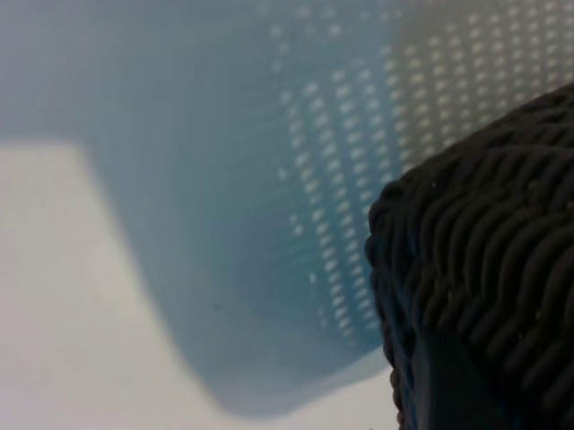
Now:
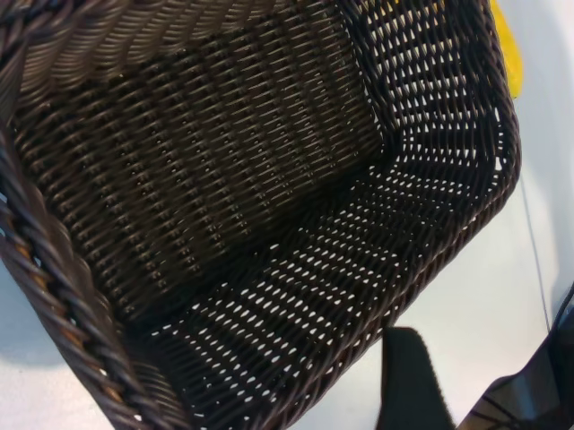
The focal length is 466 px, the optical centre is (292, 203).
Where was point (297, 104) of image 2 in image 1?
out of view
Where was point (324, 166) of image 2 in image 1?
out of view
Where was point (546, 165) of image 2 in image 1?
out of view
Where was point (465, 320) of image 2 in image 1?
out of view
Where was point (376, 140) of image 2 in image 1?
out of view
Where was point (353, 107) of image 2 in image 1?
out of view
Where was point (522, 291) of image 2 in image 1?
out of view
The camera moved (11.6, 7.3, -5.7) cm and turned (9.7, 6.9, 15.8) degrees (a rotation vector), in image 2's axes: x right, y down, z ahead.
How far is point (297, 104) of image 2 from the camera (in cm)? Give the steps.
Match in image 1: out of view, so can't triangulate
Depth ~ 26.6 cm
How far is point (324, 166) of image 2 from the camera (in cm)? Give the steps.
Match in image 1: out of view, so can't triangulate
Depth ~ 28.0 cm
